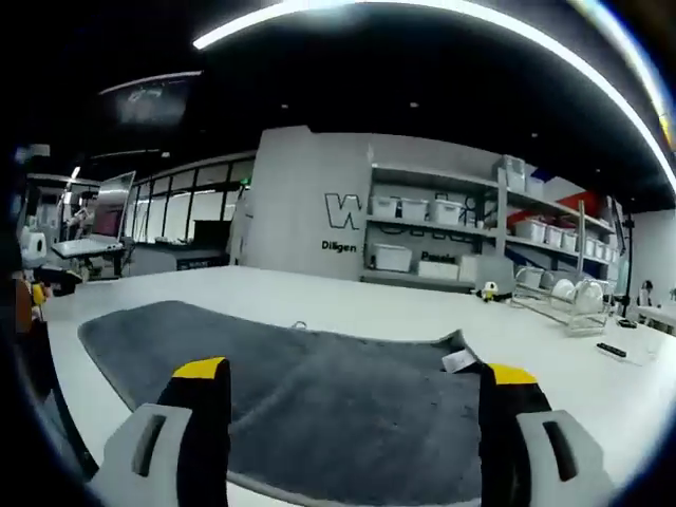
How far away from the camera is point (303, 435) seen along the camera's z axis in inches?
6.14

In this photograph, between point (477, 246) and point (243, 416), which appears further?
point (477, 246)

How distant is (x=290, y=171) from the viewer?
9.349 ft

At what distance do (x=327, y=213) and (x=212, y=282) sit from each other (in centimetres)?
229.5

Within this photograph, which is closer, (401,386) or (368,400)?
(368,400)

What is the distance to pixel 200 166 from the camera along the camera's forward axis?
12.226ft

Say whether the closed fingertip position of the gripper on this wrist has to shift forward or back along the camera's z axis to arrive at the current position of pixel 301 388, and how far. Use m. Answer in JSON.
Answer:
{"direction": "forward", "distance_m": 0.108}

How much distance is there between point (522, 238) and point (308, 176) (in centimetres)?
288.4

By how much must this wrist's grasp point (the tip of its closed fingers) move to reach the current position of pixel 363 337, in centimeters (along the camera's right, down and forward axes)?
(1.5, 9.4, 30.4)

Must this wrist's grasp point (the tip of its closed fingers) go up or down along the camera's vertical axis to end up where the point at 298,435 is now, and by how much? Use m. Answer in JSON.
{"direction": "down", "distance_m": 0.102}

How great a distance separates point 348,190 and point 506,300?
2428mm

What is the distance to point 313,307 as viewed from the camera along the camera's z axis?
620 millimetres

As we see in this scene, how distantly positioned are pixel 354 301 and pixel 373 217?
1.665 metres

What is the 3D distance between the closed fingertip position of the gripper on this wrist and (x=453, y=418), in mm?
165

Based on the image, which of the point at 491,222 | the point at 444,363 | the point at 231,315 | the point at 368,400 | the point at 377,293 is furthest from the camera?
the point at 491,222

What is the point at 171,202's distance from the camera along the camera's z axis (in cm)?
390.3

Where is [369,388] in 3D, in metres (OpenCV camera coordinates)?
(0.023, 0.157, 0.250)

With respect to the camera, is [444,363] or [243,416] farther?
[444,363]

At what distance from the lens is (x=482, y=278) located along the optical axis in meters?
1.834

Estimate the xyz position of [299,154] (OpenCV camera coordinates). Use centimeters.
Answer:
(-71.9, -152.5, 283.5)

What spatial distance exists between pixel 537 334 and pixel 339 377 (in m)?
0.579

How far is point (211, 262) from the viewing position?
243.0 centimetres

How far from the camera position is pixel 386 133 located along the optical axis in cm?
275.8

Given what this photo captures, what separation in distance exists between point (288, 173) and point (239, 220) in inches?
36.72

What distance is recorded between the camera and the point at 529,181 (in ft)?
6.536

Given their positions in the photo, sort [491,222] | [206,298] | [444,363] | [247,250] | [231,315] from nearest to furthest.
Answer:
[444,363] < [231,315] < [206,298] < [491,222] < [247,250]

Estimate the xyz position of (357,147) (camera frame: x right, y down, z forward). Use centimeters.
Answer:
(9.7, -161.2, 282.6)
